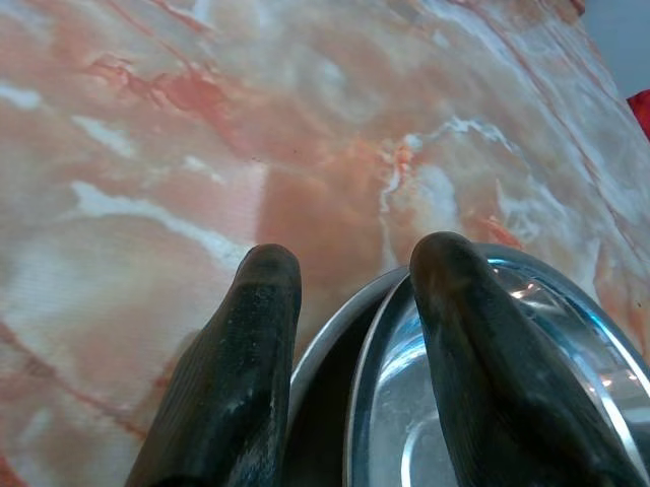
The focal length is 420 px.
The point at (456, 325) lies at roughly 7 cm from the camera.
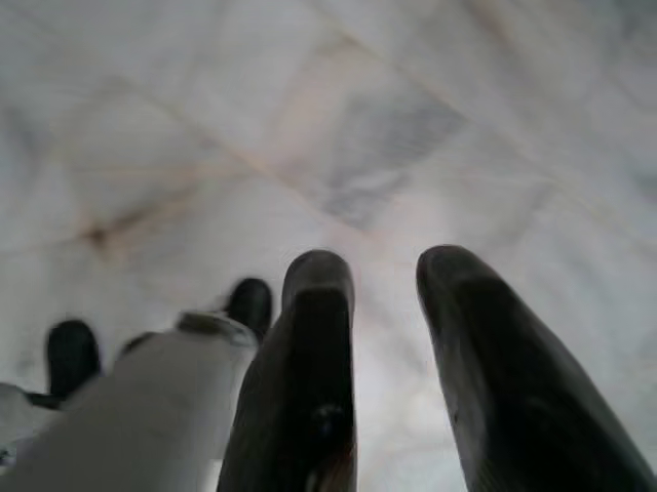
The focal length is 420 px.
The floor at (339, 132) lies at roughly 64 cm from the camera.
